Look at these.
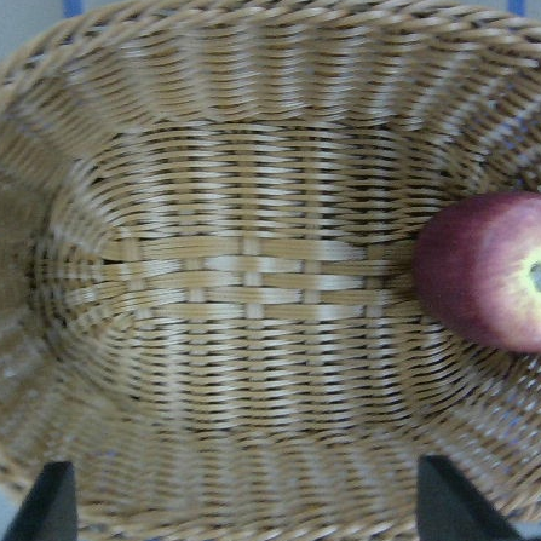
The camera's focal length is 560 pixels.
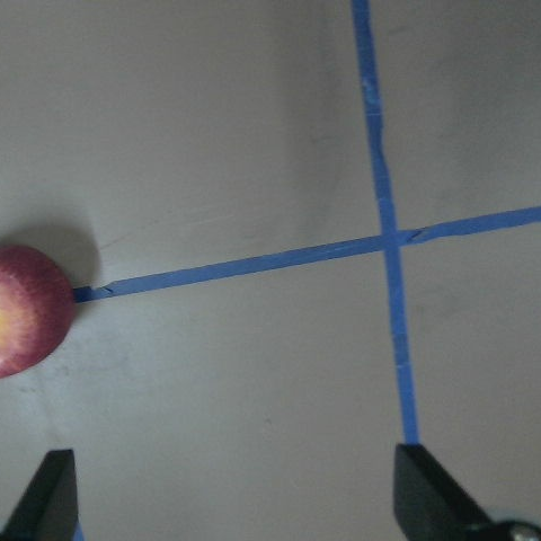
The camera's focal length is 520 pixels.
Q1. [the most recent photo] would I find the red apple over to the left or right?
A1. Left

